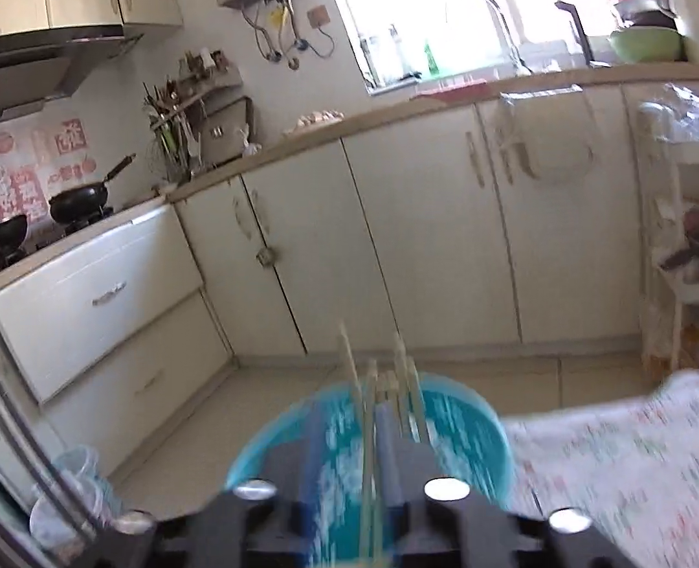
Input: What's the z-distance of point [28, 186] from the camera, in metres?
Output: 1.256 metres
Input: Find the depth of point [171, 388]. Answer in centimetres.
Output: 127.6 centimetres
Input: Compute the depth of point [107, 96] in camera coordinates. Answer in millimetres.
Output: 1583 millimetres
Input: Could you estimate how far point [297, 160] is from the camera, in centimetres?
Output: 109.2 centimetres
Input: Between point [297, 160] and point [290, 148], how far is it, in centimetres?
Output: 4.1 centimetres
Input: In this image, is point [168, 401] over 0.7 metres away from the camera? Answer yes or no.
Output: yes
